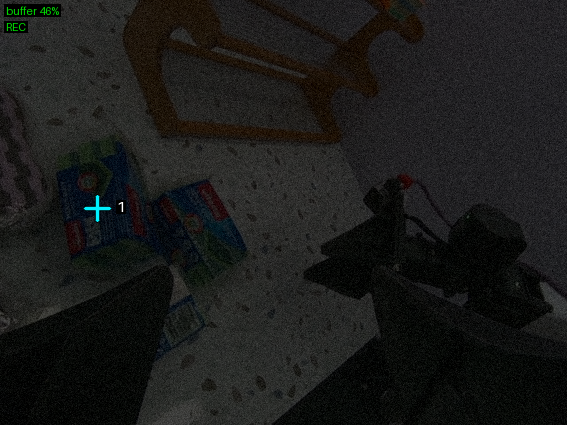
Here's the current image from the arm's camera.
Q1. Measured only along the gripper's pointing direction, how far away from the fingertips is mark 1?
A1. About 0.136 m.

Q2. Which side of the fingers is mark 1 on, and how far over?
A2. Left by 0.167 m.

